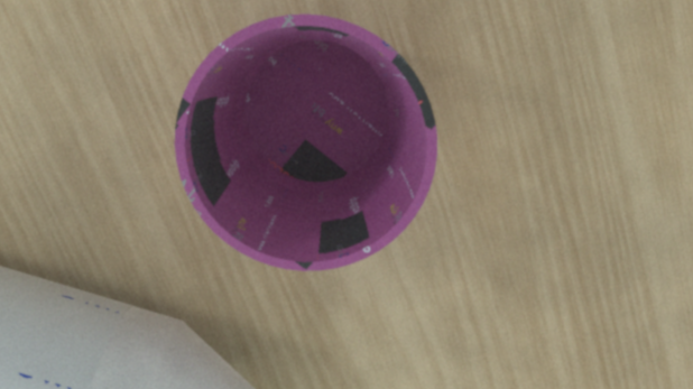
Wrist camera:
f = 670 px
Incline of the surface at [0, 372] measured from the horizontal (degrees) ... 25
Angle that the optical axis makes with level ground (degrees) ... 72
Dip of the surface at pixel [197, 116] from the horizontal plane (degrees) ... 83
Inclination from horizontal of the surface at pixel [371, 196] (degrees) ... 80
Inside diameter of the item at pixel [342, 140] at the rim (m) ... 0.08
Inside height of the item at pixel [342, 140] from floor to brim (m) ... 0.06
